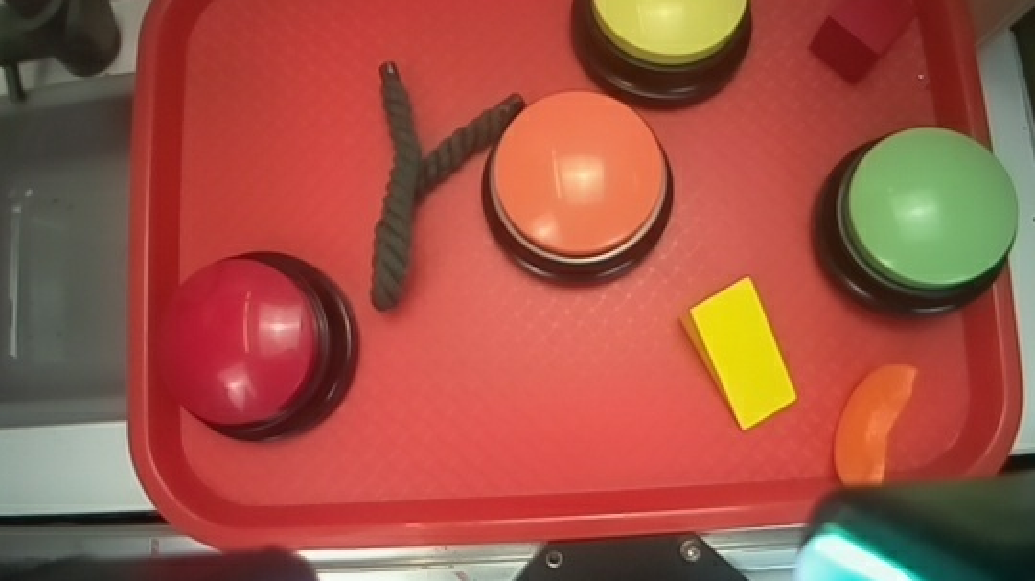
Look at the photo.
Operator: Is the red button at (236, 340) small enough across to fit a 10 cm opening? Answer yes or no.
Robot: yes
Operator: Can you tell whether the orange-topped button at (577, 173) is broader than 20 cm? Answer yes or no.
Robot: no
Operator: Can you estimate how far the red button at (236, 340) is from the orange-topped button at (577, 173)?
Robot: approximately 15.4 cm
